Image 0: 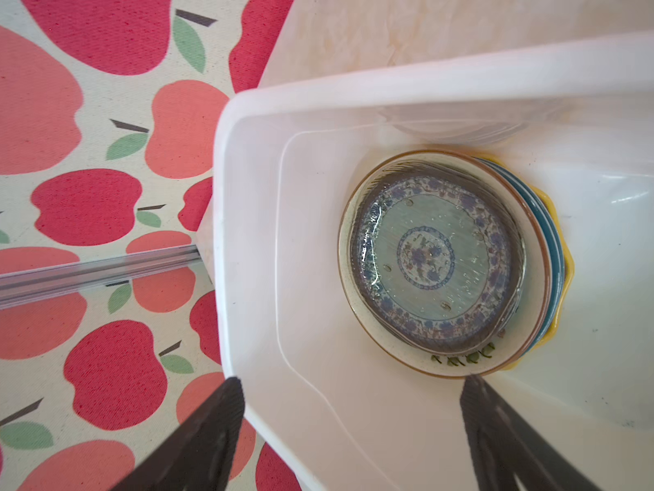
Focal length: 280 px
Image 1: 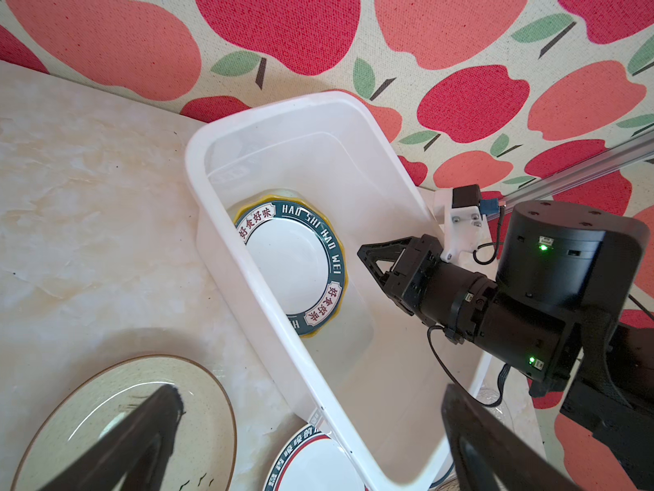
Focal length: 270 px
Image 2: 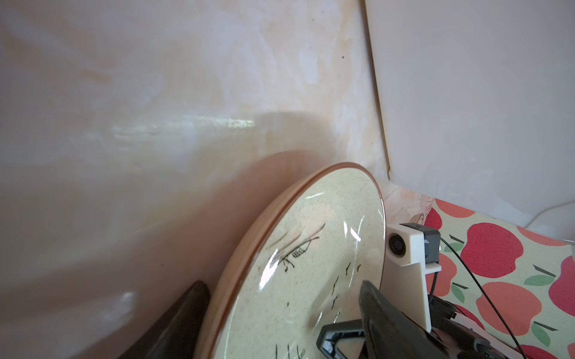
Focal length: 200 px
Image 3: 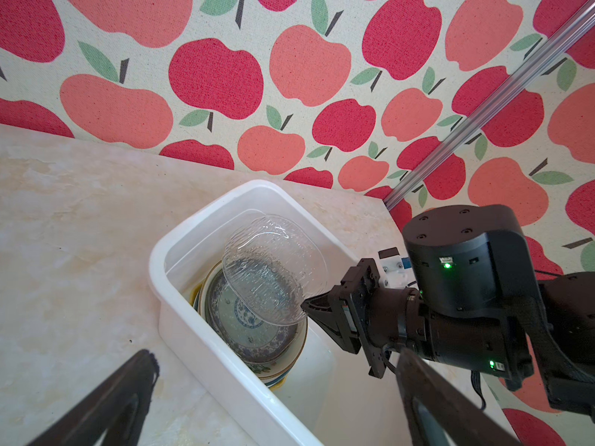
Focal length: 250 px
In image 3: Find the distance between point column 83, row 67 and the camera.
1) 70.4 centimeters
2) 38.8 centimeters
2
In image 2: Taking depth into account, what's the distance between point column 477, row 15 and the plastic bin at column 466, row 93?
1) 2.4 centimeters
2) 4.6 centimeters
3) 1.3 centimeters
2
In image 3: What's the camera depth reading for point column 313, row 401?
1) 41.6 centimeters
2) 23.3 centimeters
1
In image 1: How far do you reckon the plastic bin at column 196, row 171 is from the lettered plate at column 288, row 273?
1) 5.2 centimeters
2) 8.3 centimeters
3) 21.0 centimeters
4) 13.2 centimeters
3
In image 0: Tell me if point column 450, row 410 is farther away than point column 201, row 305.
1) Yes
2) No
2
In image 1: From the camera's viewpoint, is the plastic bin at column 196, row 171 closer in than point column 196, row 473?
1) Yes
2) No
1
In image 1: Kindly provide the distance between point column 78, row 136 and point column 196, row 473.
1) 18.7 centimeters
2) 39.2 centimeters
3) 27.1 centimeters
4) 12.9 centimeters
2
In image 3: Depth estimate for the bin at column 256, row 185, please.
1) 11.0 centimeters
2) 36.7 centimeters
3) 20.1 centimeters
2
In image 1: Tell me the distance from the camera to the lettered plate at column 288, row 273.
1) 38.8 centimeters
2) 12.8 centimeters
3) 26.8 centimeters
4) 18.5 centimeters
1
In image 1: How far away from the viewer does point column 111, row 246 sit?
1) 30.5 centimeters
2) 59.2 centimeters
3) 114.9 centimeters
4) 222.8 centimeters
1
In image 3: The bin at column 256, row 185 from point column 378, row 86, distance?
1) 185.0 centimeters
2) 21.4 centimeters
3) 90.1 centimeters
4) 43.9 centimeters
4
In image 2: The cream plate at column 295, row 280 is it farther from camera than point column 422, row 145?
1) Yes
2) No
2
